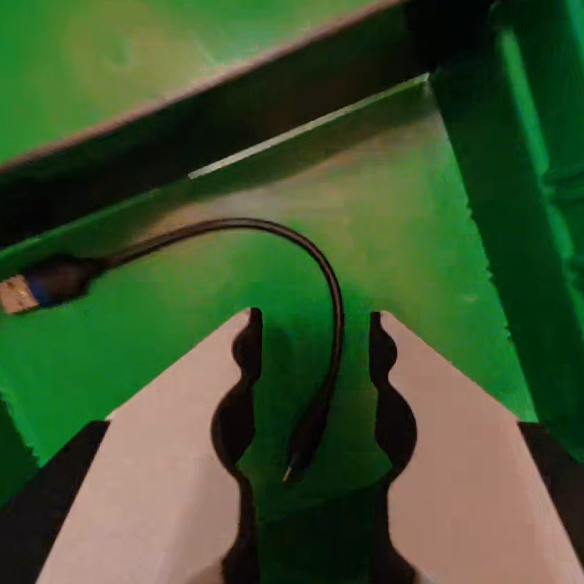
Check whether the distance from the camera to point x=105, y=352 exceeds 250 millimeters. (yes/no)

No.

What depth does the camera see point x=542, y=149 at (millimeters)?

140 millimeters.

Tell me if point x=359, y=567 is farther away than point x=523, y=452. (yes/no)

Yes.

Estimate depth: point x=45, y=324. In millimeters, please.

196 millimeters.

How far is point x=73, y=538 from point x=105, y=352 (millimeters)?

131 millimeters.

